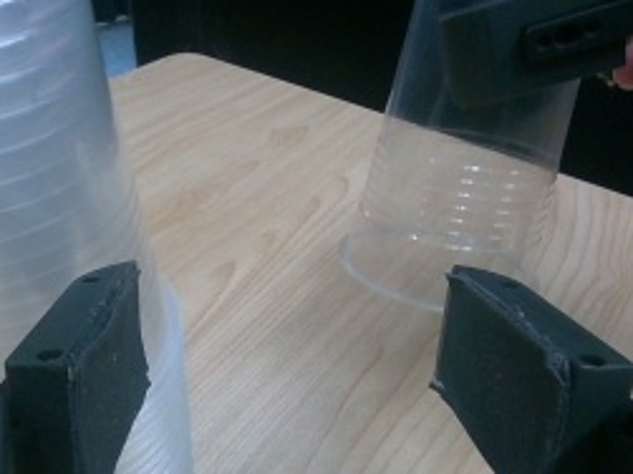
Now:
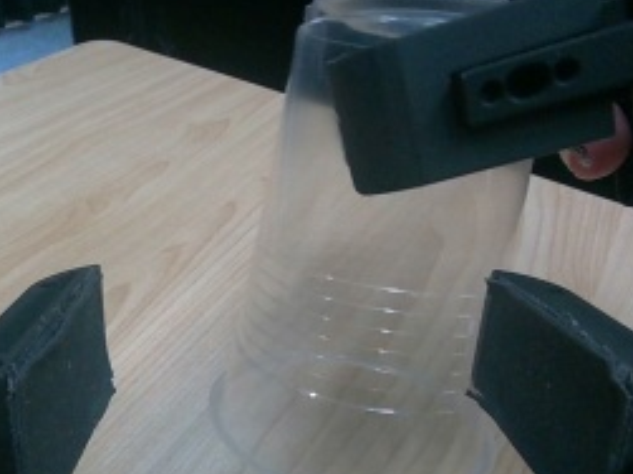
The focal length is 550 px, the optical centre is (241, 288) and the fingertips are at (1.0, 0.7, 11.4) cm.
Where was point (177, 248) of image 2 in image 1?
[273, 234]
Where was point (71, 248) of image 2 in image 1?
[182, 232]
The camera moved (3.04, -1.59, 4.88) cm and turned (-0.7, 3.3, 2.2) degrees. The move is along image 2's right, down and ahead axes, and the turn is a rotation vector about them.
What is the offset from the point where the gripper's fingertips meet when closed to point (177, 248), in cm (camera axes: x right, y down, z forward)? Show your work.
Same point in image 1: (273, 234)
Lens distortion: small
Without the rotation = (273, 234) rotated by (0.7, -3.3, -2.2) degrees = (239, 227)
Disparity in x = 239 − 177 = 62 px
Pixels from centre = 239 − 241 = -2 px
Depth = (focal length × move right − pixels from centre × move ahead) / disparity = (550 × 3.04 − (-2) × 4.88) / 62 = (1672 − (-9.76)) / 62 = 1681.76 / 62 = 27.1 cm
Right of the camera = (x − centre x) × depth / focal length = (177 − 241) × 27.1 / 550 = -3.2 cm
Down from the camera = (y − centre y) × depth / focal length = (248 − 288) × 27.1 / 550 = -2.0 cm
From the fingertips = (right, down, depth) − fingertips = (-3.2, -2.0, 27.1) − (1.0, 0.7, 11.4) = (-4.2, -2.7, 15.7) cm
Is that point where the fingertips would close? no
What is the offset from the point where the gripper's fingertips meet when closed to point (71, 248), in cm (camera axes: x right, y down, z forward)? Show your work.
Same point in image 1: (182, 232)
Lens distortion: small
Without the rotation = (182, 232) rotated by (0.7, -3.3, -2.2) degrees = (147, 228)
Disparity in x = 147 − 71 = 76 px
Pixels from centre = 147 − 241 = -94 px
Depth = (focal length × move right − pixels from centre × move ahead) / disparity = (550 × 3.04 − (-94) × 4.88) / 76 = (1672 − (-458.72)) / 76 = 2130.72 / 76 = 28.0 cm
Right of the camera = (x − centre x) × depth / focal length = (71 − 241) × 28.0 / 550 = -8.7 cm
Down from the camera = (y − centre y) × depth / focal length = (248 − 288) × 28.0 / 550 = -2.0 cm
From the fingertips = (right, down, depth) − fingertips = (-8.7, -2.0, 28.0) − (1.0, 0.7, 11.4) = (-9.7, -2.7, 16.6) cm
Is that point where the fingertips would close? no
